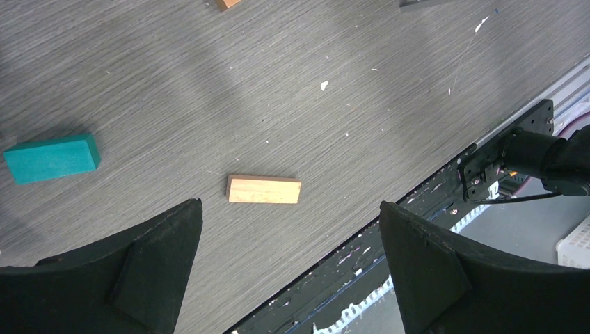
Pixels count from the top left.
<question>To open up the sideways distance to the teal block at [62, 156], should the arm shift right or left as seen by the wrist camera?</question>
<answer>right</answer>
<question>Compared with the pale orange block at [250, 189], which side edge of the frame is the teal block at [62, 156] closer to, left or right?</question>
<answer>left</answer>
